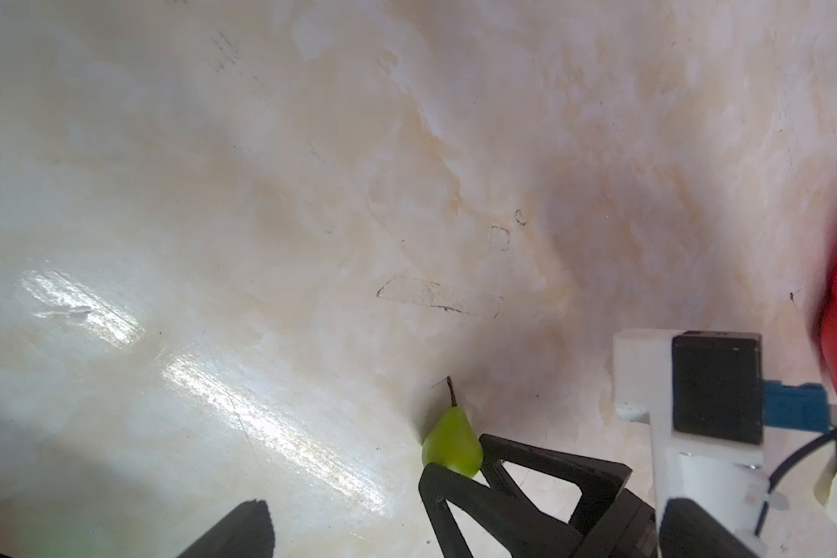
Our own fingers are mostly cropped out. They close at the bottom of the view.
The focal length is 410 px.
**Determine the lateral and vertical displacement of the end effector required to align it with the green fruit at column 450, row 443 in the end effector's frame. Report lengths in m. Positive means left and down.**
(0.004, 0.071)

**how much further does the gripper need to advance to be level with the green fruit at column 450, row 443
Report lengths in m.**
0.095

